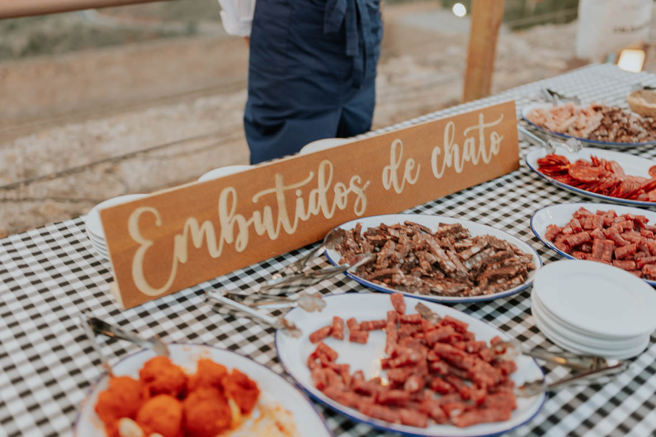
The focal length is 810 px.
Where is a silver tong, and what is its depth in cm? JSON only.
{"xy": [550, 356], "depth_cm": 107.5}
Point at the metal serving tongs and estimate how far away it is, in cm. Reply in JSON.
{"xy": [311, 276], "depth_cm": 121.3}
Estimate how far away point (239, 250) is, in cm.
126.3
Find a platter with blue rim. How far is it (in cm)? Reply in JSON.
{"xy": [433, 226], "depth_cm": 137.4}
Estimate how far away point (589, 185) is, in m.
1.52
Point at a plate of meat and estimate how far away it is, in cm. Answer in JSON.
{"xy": [435, 257], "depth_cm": 124.3}
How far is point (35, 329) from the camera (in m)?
1.14
